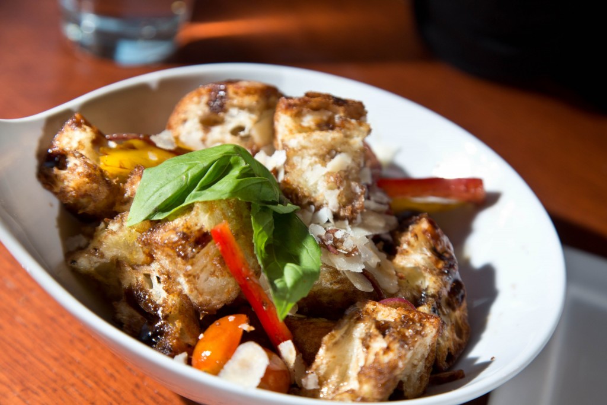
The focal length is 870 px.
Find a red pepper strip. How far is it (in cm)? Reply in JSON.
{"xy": [249, 284], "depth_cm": 26.6}
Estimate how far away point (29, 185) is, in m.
0.284
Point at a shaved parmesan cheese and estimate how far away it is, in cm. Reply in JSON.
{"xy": [246, 365], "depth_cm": 25.1}
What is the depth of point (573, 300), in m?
0.362
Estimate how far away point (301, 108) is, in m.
0.309
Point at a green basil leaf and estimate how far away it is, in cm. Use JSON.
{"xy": [249, 186], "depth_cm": 26.4}
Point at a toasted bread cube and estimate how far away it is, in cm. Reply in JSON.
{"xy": [433, 283], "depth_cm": 29.3}
